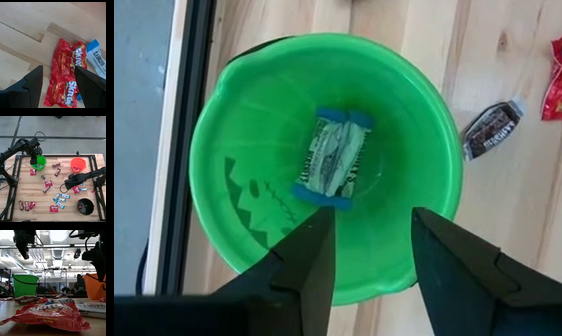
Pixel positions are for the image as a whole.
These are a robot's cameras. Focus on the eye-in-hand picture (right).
<question>Find: distance between gripper tips and the green bucket located at (428,146). Report lengths in millimeters. Answer in a sentence.</question>
<answer>I'd put it at 142 mm.</answer>
